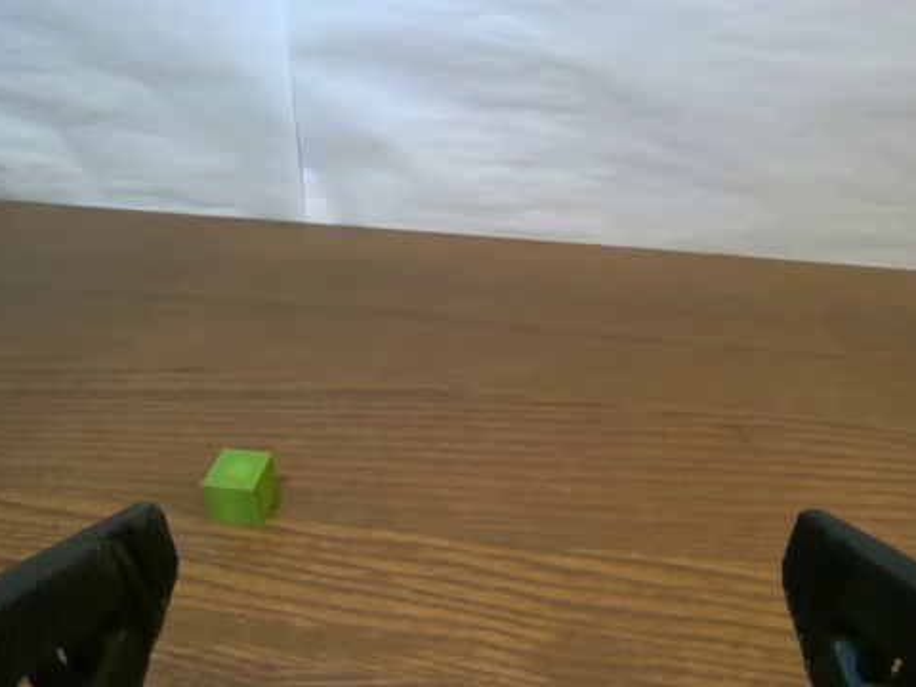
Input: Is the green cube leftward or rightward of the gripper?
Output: left
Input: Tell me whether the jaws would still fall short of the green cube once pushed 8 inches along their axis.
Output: no
